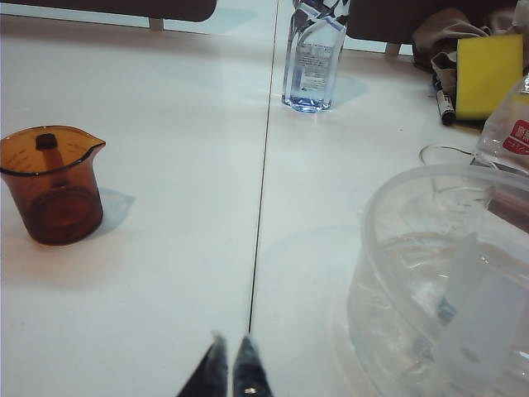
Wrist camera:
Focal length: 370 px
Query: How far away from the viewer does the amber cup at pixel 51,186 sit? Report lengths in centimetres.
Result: Maybe 22.7 centimeters.
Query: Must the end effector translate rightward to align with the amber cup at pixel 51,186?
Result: No.
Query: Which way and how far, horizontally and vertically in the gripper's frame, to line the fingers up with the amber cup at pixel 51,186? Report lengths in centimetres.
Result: Shift 12.5 centimeters to the left and 3.2 centimeters down.
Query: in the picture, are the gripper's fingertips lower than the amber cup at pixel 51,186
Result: Yes.
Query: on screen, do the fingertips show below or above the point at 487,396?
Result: The fingertips appear above the point at 487,396 in the photo.
